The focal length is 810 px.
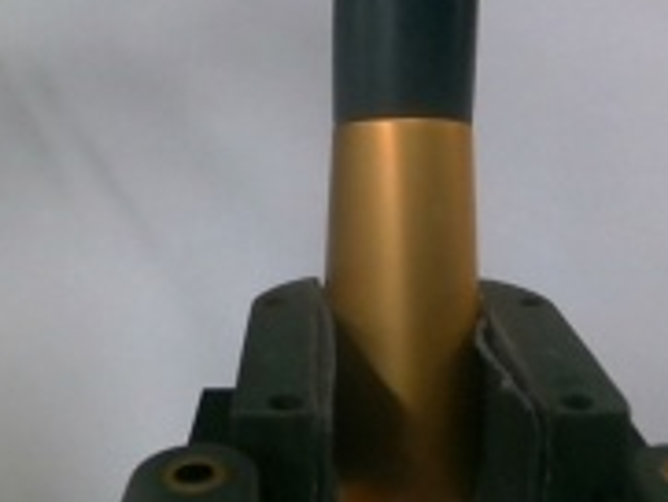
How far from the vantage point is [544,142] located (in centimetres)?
30.6

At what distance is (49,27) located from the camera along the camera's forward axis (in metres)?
0.444

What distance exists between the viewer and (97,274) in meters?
0.291

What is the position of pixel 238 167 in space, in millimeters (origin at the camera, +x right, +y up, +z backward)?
(-39, 33, -324)

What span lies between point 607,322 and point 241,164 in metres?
0.157

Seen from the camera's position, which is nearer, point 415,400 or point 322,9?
point 415,400

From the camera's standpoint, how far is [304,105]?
1.145 feet

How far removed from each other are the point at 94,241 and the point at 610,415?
0.266 m

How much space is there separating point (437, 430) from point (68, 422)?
193mm

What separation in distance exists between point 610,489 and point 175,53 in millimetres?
366

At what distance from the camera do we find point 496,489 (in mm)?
76

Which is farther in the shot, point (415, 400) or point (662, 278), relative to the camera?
point (662, 278)

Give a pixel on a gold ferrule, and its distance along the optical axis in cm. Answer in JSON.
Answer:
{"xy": [400, 315], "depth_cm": 7.9}

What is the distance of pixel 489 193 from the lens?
0.289 meters

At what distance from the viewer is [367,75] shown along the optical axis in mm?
80

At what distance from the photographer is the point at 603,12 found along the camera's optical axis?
36.4cm

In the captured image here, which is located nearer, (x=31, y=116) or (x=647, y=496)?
(x=647, y=496)

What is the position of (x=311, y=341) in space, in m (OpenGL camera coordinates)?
(-0.002, -0.009, -0.077)
